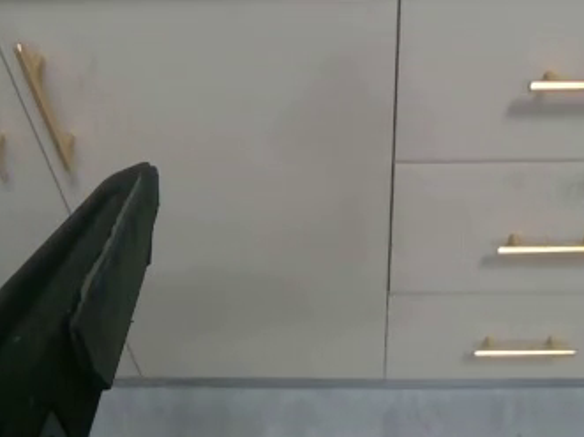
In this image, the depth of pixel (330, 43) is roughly 20.6in.
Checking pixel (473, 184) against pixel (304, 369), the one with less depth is pixel (473, 184).
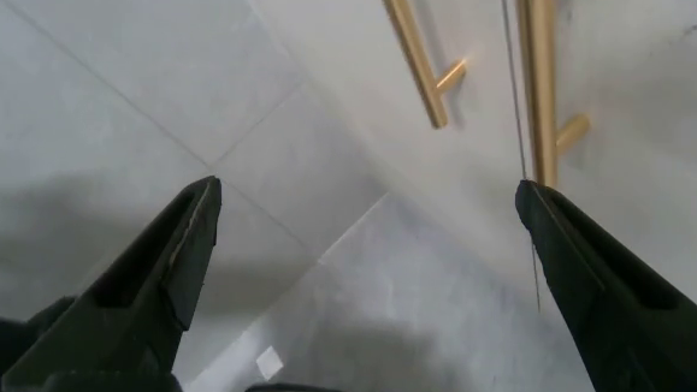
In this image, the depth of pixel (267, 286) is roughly 33.4in.
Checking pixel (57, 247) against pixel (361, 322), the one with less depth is pixel (57, 247).
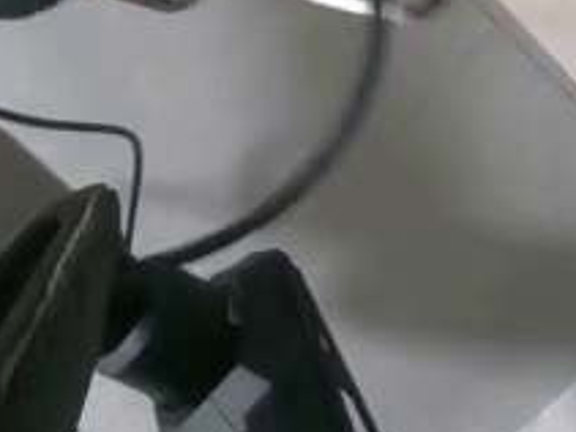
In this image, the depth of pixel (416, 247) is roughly 30.4in.
